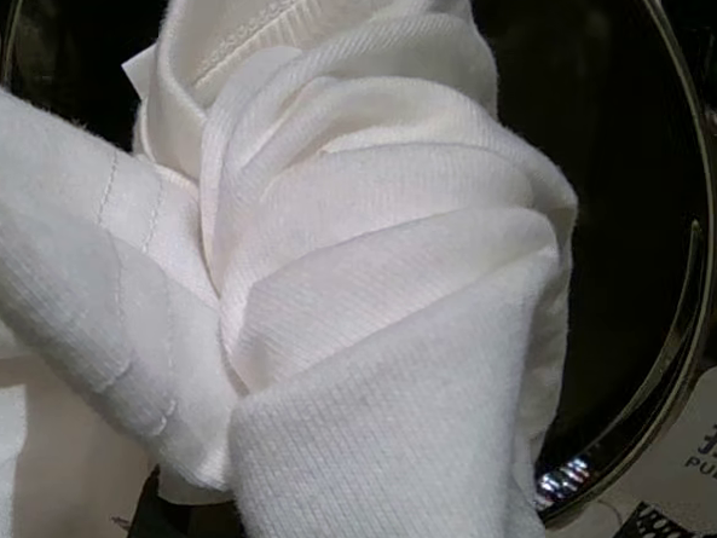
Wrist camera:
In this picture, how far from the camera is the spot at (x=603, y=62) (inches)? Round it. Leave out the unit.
13
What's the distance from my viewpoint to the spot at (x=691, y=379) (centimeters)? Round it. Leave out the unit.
37
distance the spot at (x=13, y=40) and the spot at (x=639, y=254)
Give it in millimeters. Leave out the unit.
368
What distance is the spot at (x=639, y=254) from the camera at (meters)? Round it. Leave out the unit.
0.36
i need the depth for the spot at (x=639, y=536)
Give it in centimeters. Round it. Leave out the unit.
42
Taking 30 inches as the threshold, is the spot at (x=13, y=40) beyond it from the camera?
No
